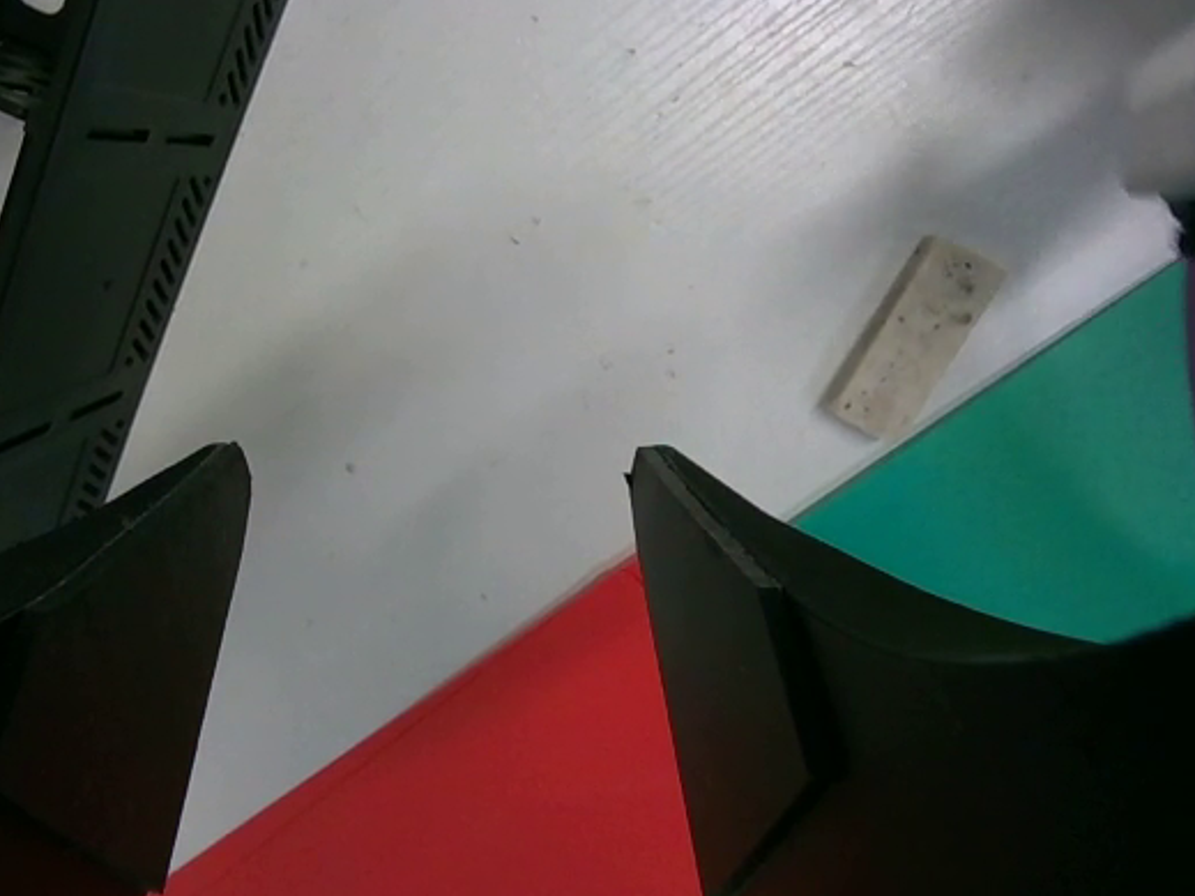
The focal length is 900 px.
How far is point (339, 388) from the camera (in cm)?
27.4
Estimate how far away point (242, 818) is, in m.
0.311
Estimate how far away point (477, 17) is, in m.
0.245
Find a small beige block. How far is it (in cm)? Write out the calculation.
Position in the image: (910, 335)
Edges: (854, 430), (969, 249)
Span in the image = sqrt((969 - 854)^2 + (430 - 249)^2) = 214 px
Actual span: about 5.6 cm
Depth = focal length * actual span / span in the image = 900 * 5.6 / 214 = 23.6 cm
